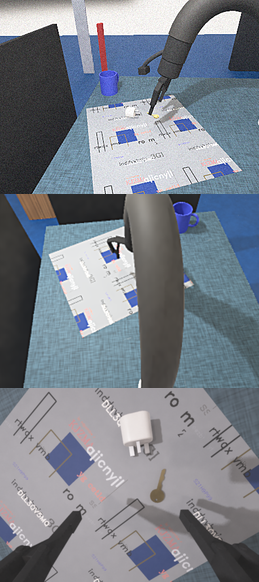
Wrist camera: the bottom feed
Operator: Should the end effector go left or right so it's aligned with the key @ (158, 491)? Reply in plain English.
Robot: Right, no doubt.
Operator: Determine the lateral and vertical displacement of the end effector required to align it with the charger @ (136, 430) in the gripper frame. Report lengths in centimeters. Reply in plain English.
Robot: About 0.8 cm right and 8.3 cm up.
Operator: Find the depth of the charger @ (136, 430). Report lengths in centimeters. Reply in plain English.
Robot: About 14.1 cm from the camera.
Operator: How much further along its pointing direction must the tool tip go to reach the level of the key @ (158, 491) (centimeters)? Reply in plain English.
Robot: 5.9 cm ahead.
